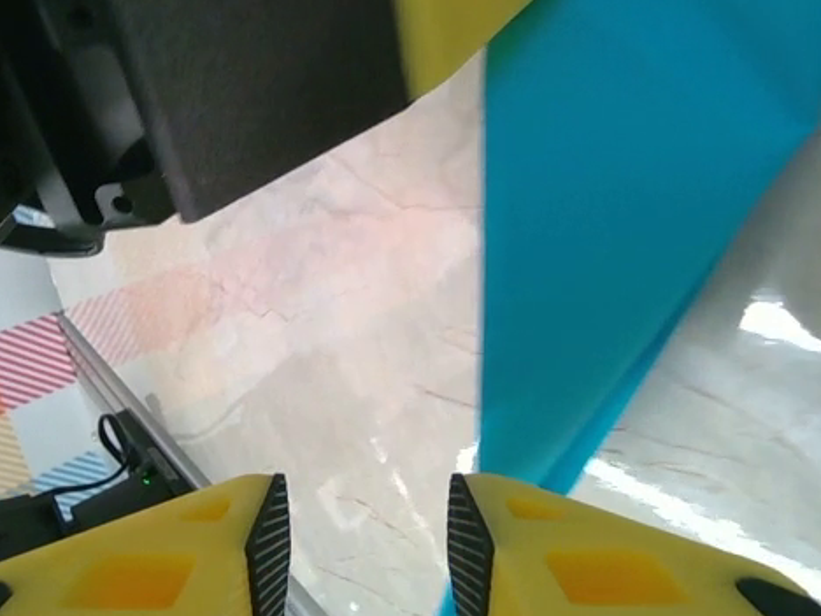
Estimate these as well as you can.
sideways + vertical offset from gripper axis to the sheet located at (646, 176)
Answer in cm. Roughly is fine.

right 4 cm and up 4 cm

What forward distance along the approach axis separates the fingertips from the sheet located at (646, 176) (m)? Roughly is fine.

0.03 m

